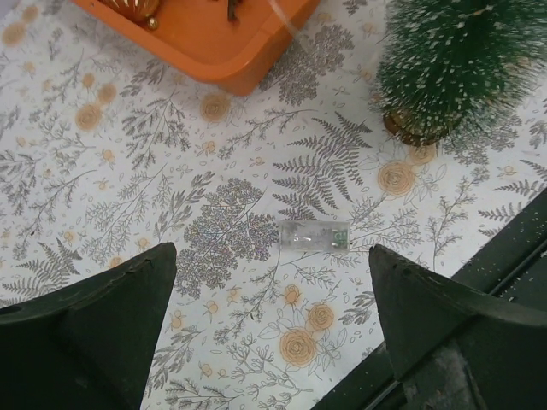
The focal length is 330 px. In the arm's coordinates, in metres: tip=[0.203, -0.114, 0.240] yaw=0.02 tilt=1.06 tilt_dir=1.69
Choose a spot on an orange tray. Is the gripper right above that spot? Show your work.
Orange tray: at (223, 53)
Going straight down, the gripper lands at: (306, 262)
Gap right in the picture: about -0.105 m
Gap up in the picture: about 0.265 m
Picture right, in the arm's axes = (cos(yaw), sin(yaw)) = (cos(0.02), sin(0.02)) = (1.000, 0.020)
Picture up, in the arm's axes = (-sin(yaw), cos(yaw)) = (-0.020, 1.000)
Move = gap right * picture right + gap up * picture up = -0.105 * (1.000, 0.020) + 0.265 * (-0.020, 1.000) = (-0.110, 0.263) m
Goal = tip + move = (0.203, -0.114) + (-0.110, 0.263) = (0.093, 0.149) m
Distance to move = sqrt((-0.110)^2 + 0.263^2) = 0.285 m
Lined up (within 0.02 m)? 0.285 >= 0.02, so no
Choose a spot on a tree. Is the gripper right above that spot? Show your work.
Tree: at (464, 60)
Going straight down, the gripper lands at: (306, 262)
Gap right in the picture: about 0.120 m
Gap up in the picture: about 0.135 m
Picture right, in the arm's axes = (cos(yaw), sin(yaw)) = (cos(0.02), sin(0.02)) = (1.000, 0.020)
Picture up, in the arm's axes = (-sin(yaw), cos(yaw)) = (-0.020, 1.000)
Move = gap right * picture right + gap up * picture up = 0.120 * (1.000, 0.020) + 0.135 * (-0.020, 1.000) = (0.117, 0.137) m
Goal = tip + move = (0.203, -0.114) + (0.117, 0.137) = (0.320, 0.023) m
Distance to move = sqrt(0.117^2 + 0.137^2) = 0.180 m
Lined up (within 0.02 m)? 0.180 >= 0.02, so no
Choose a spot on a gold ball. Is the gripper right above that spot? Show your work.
Gold ball: at (152, 23)
Going straight down, the gripper lands at: (306, 262)
Gap right in the picture: about -0.203 m
Gap up in the picture: about 0.314 m
Picture right, in the arm's axes = (cos(yaw), sin(yaw)) = (cos(0.02), sin(0.02)) = (1.000, 0.020)
Picture up, in the arm's axes = (-sin(yaw), cos(yaw)) = (-0.020, 1.000)
Move = gap right * picture right + gap up * picture up = -0.203 * (1.000, 0.020) + 0.314 * (-0.020, 1.000) = (-0.209, 0.310) m
Goal = tip + move = (0.203, -0.114) + (-0.209, 0.310) = (-0.006, 0.196) m
Distance to move = sqrt((-0.209)^2 + 0.310^2) = 0.374 m
Lined up (within 0.02 m)? 0.374 >= 0.02, so no
